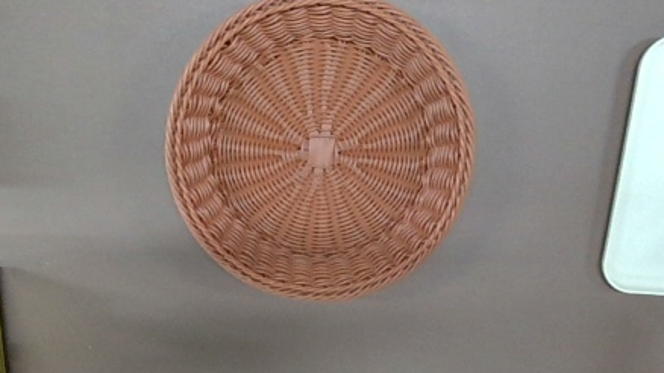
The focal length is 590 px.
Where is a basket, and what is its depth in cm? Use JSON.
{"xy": [320, 129], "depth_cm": 59.5}
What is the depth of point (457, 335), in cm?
65.2
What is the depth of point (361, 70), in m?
0.581
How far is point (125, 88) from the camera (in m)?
0.598
